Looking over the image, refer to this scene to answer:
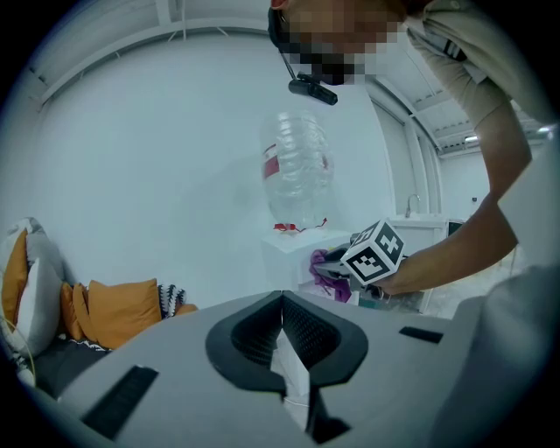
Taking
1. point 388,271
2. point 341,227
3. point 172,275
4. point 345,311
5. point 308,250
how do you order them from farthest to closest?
point 341,227 → point 172,275 → point 308,250 → point 388,271 → point 345,311

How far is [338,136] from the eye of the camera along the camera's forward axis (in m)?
0.891

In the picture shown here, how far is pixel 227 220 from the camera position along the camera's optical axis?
2.099 ft

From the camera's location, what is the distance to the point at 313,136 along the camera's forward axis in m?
0.414

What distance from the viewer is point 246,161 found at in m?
0.663

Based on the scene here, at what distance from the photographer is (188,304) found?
56.8 centimetres

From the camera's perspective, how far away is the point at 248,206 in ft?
2.206

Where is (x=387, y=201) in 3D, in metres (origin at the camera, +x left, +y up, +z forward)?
(-1.091, 0.221, 1.091)

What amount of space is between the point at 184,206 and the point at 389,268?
76.1 centimetres

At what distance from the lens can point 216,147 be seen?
0.612 m

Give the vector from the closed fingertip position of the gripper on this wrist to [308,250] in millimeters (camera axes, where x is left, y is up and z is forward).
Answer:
(-79, -23, 254)

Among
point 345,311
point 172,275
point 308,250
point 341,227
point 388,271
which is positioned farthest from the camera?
point 341,227

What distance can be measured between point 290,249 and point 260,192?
0.426 meters

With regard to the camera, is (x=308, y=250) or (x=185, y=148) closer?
(x=308, y=250)

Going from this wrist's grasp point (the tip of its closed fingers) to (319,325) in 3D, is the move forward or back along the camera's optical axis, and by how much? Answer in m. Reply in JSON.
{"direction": "back", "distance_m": 0.044}

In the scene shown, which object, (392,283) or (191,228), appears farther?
(191,228)

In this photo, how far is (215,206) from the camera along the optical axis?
61.9 cm

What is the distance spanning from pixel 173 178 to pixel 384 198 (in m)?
1.649

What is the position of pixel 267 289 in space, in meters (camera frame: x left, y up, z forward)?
(0.058, -0.372, 0.706)

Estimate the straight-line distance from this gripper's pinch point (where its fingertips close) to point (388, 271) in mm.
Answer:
166

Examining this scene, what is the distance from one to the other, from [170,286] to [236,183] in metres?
0.643

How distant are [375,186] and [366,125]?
2.253ft

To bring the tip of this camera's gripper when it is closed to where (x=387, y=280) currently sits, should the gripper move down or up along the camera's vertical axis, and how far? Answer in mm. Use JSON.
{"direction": "down", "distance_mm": 47}

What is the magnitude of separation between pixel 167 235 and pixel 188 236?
4.37 inches

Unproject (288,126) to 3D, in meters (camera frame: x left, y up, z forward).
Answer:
(-0.037, 0.337, 0.397)

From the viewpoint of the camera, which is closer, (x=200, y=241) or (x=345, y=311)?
(x=345, y=311)

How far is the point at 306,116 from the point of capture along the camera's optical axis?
0.410m
